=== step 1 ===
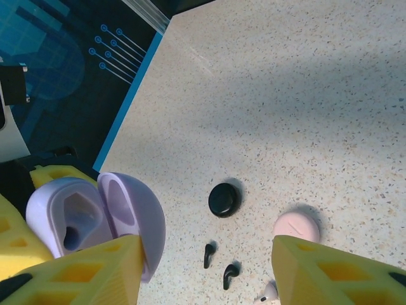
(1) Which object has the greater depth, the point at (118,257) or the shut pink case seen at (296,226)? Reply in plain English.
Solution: Of the point at (118,257) and the shut pink case seen at (296,226), the one farther from the camera is the shut pink case seen at (296,226).
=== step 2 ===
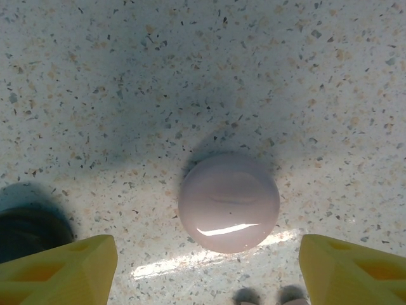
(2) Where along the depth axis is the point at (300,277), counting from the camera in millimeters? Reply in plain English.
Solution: The depth at the point at (300,277) is 142 mm.
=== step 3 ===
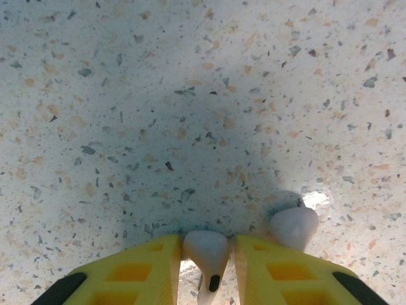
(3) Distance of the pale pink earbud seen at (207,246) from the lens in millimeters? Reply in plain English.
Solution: Seen from the camera, the pale pink earbud seen at (207,246) lies at a depth of 85 mm.
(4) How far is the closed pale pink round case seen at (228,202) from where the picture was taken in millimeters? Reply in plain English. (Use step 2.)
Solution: Relative to the camera, the closed pale pink round case seen at (228,202) sits at a depth of 114 mm.
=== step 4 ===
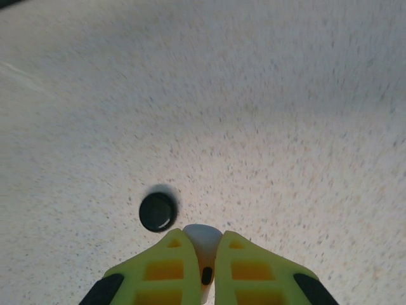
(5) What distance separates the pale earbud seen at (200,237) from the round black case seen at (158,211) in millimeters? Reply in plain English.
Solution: The vector from the pale earbud seen at (200,237) to the round black case seen at (158,211) has a length of 220 mm.
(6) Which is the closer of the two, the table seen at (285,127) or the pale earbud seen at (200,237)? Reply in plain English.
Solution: When the table seen at (285,127) and the pale earbud seen at (200,237) are compared by distance to the camera, the closer is the pale earbud.
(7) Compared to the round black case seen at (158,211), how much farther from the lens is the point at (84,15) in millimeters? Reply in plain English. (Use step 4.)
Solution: The point at (84,15) is farther from the camera than the round black case seen at (158,211) by 131 mm.
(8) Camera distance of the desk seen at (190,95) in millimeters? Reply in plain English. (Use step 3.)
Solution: The desk seen at (190,95) sits 82 mm from the camera.
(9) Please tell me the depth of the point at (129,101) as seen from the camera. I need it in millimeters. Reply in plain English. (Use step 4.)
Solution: From the lens, the point at (129,101) is about 363 mm away.
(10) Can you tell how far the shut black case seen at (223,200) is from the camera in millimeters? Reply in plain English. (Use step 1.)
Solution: Measured from the camera, the shut black case seen at (223,200) is 341 mm away.
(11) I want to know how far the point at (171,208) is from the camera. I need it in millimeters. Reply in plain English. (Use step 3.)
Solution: Judging by eye, the point at (171,208) is 91 mm from the camera.
